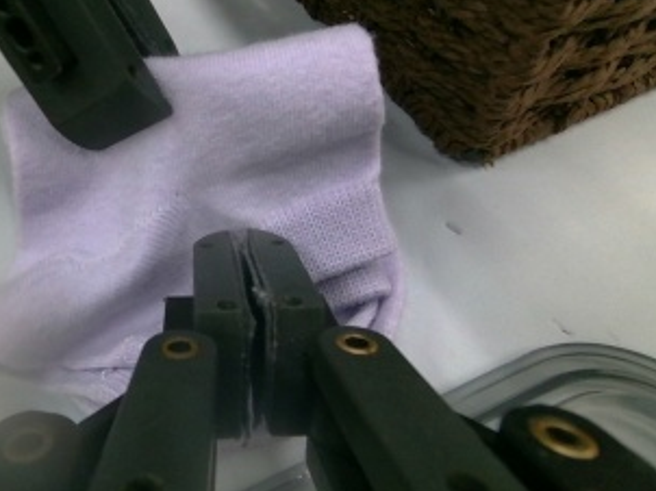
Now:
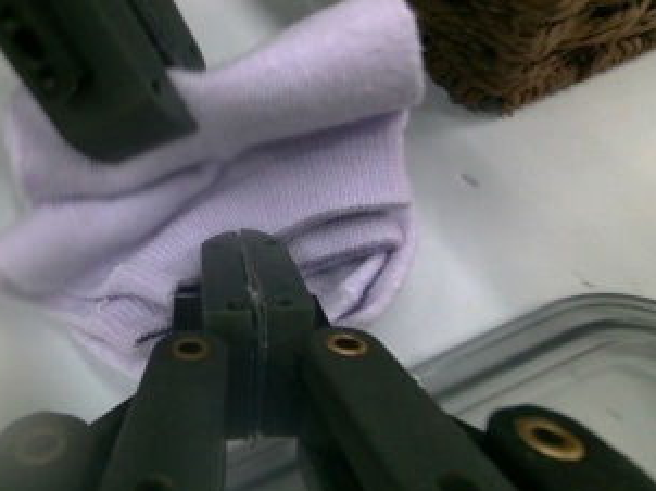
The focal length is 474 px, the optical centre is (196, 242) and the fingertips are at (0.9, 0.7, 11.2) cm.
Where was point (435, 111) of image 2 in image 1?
[420, 161]
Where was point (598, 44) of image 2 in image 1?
[571, 102]
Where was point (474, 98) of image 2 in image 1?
[457, 149]
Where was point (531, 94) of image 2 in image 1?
[510, 146]
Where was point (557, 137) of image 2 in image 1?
[536, 187]
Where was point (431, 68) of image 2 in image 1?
[415, 118]
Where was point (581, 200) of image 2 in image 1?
[559, 250]
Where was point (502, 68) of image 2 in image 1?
[482, 124]
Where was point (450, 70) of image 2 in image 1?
[434, 123]
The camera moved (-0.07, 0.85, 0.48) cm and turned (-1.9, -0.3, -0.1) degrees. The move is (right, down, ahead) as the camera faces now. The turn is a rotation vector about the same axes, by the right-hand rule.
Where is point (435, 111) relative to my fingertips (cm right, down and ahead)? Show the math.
Match in image 1: (420, 161)
Lens distortion: small
With the camera's turn undone = (420, 161) rotated by (1.9, 0.3, 0.1) degrees = (425, 145)
Shift in y = 145 - 111 = 34 px
Pixels from centre = 145 - 242 = -97 px
Depth = (focal length × move down - pixels from centre × move ahead) / shift = (474 × 0.85 - (-97) × 0.48) / 34 = (402.9 - (-46.56)) / 34 = 449.46 / 34 = 13.2 cm
Right of the camera = (x - centre x) × depth / focal length = (435 - 196) × 13.2 / 474 = 6.7 cm
Down from the camera = (y - centre y) × depth / focal length = (111 - 242) × 13.2 / 474 = -3.6 cm
Offset = (right, down, depth) - fingertips = (6.7, -3.6, 13.2) - (0.9, 0.7, 11.2) = (5.8, -4.3, 2.0) cm
Between the fingers? no
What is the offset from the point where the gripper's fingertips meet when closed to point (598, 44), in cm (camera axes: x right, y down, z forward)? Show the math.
Match in image 1: (571, 102)
Lens distortion: small
With the camera's turn undone = (571, 102) rotated by (1.9, 0.3, 0.1) degrees = (579, 85)
Shift in y = 85 - 44 = 41 px
Pixels from centre = 85 - 242 = -157 px
Depth = (focal length × move down - pixels from centre × move ahead) / shift = (474 × 0.85 - (-157) × 0.48) / 41 = (402.9 - (-75.36)) / 41 = 478.26 / 41 = 11.7 cm
Right of the camera = (x - centre x) × depth / focal length = (598 - 196) × 11.7 / 474 = 9.9 cm
Down from the camera = (y - centre y) × depth / focal length = (44 - 242) × 11.7 / 474 = -4.9 cm
Offset = (right, down, depth) - fingertips = (9.9, -4.9, 11.7) - (0.9, 0.7, 11.2) = (9.0, -5.6, 0.5) cm
Between the fingers? no
